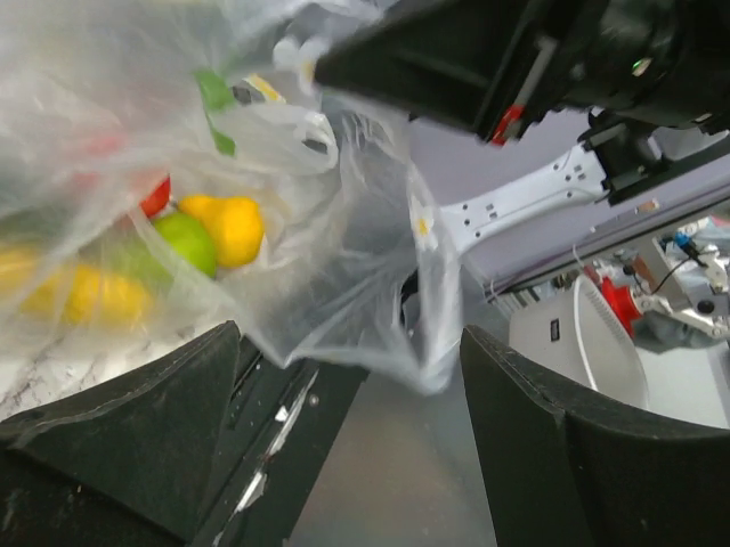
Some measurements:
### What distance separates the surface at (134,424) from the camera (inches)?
3.2 inches

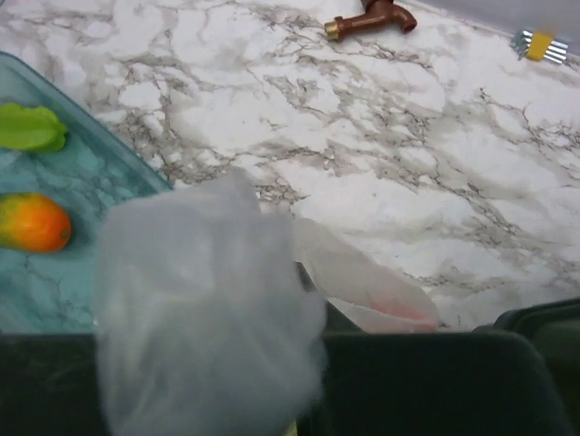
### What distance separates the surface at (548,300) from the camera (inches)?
14.6 inches

